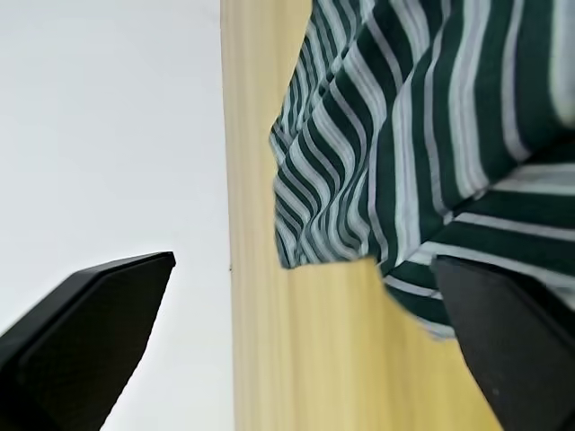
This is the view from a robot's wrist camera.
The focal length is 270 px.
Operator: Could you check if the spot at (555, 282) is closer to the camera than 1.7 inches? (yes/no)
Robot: No
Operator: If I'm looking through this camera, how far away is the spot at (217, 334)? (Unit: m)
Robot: ~0.717 metres
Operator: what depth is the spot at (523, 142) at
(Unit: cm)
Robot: ~10.0 centimetres
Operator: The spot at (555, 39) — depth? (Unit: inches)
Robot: ~3.4 inches
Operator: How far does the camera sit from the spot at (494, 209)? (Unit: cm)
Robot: ~11.3 centimetres
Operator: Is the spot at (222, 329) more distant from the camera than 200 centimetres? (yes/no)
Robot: No
